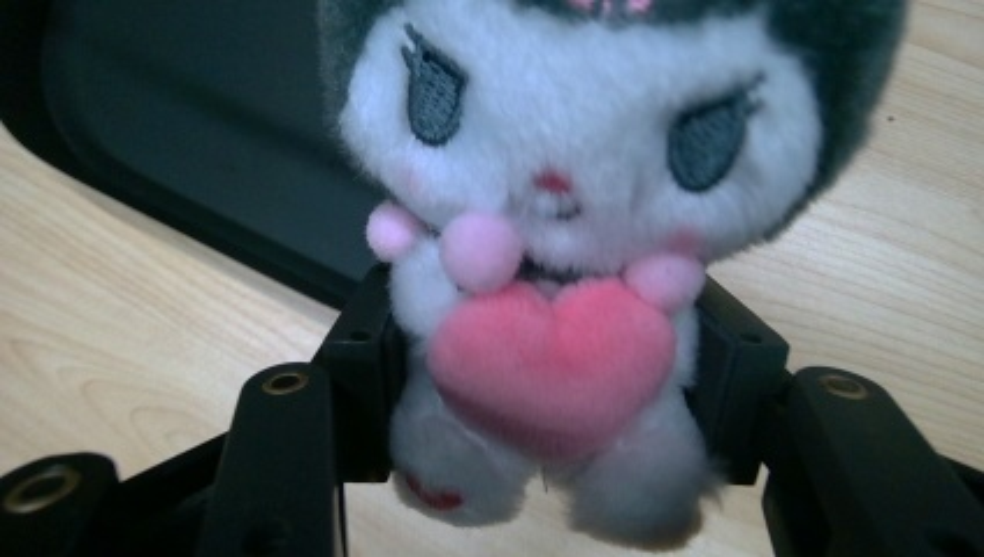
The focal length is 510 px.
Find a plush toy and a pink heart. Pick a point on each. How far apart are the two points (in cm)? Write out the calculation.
Plush toy: pixel (595, 140), depth ≈ 6.1 cm
Pink heart: pixel (551, 365), depth ≈ 6.8 cm
Offset in the image plane ≈ 2.9 cm
Depth offset = 6.8 - 6.1 = 0.7 cm
Straight-line distance = √(offset in the image plane² + depth offset²) = √(2.9² + 0.7²) = 3.0 cm
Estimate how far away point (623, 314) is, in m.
0.070
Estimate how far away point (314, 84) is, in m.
0.229
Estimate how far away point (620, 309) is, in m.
0.070
